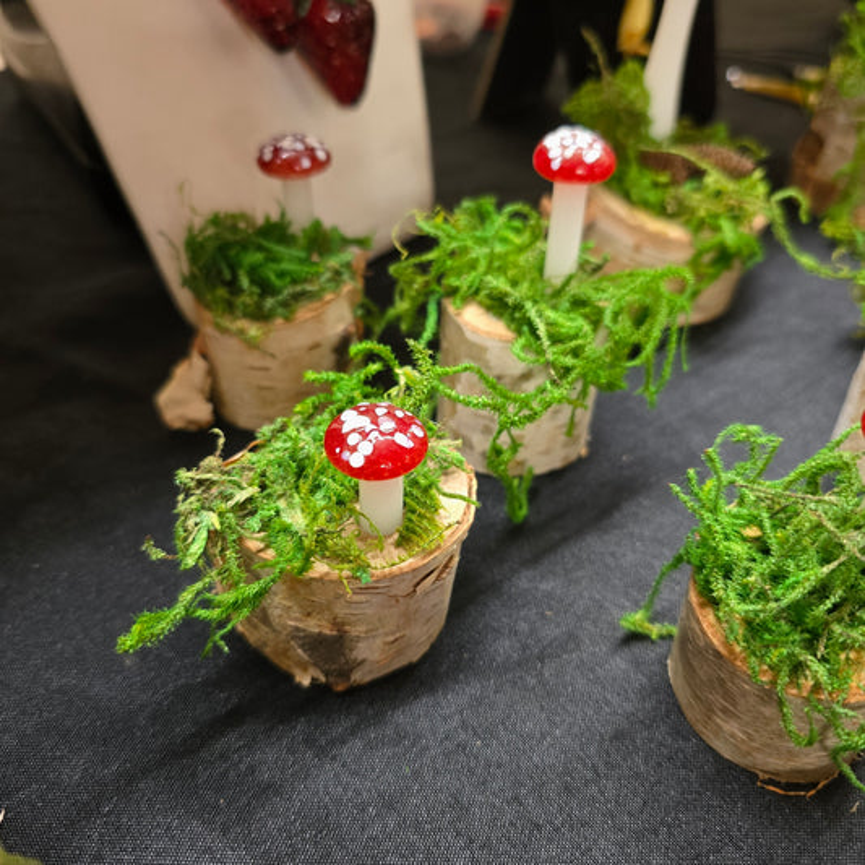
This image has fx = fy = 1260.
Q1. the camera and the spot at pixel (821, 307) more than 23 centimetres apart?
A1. Yes

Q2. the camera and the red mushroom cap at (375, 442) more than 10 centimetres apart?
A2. Yes

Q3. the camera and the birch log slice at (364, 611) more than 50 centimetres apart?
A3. No

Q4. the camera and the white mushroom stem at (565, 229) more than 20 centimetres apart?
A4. Yes

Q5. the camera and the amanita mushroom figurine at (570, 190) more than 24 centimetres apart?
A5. Yes

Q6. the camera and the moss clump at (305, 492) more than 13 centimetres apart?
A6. Yes

